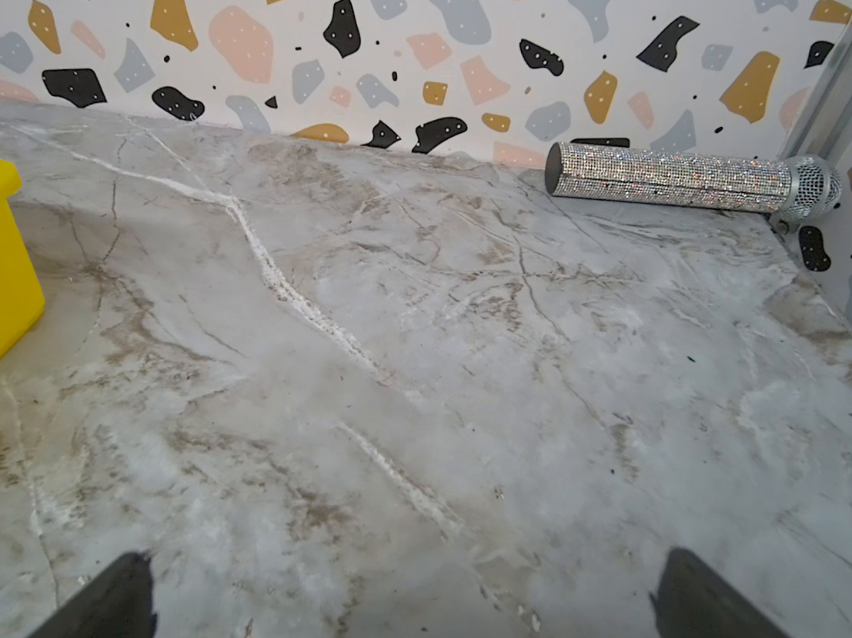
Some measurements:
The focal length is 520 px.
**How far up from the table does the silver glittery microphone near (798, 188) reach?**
1.4 inches

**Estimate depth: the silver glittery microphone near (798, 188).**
15.7 inches

